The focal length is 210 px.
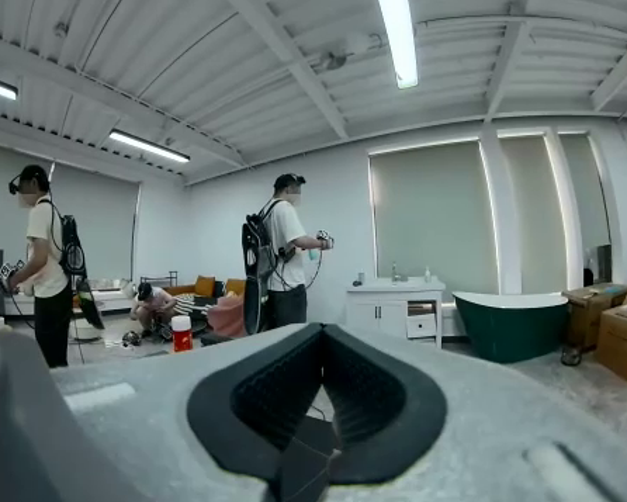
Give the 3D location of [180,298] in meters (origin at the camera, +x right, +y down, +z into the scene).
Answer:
(-2.245, 0.853, 3.350)

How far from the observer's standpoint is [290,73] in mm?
1666

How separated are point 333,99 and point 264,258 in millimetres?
1952

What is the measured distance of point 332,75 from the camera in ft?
5.551

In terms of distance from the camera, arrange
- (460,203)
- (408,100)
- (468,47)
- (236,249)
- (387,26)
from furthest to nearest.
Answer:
(236,249) → (460,203) → (408,100) → (468,47) → (387,26)

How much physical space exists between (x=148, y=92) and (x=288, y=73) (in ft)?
5.227

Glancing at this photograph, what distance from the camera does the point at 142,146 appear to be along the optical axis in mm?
2103

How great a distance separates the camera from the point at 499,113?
1723 millimetres

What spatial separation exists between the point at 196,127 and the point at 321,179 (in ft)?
6.405

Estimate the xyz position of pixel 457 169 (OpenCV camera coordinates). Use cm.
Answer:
(189.9, -103.3, 232.0)

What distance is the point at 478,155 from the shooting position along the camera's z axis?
218.9cm

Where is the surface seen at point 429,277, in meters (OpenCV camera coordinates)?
(1.334, 0.337, 2.287)

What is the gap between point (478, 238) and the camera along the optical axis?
2248 millimetres

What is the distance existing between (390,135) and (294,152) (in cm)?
143.8

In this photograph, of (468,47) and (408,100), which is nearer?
(468,47)

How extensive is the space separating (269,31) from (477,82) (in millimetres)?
2235

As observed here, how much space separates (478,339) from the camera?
1.739m

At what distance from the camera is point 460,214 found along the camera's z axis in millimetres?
2334

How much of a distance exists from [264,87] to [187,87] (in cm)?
85.0

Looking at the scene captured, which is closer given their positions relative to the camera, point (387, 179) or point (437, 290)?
point (437, 290)

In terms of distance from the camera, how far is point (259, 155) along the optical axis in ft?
10.698

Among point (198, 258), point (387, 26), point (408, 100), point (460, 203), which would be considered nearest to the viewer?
point (387, 26)

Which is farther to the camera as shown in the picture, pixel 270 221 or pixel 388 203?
pixel 388 203
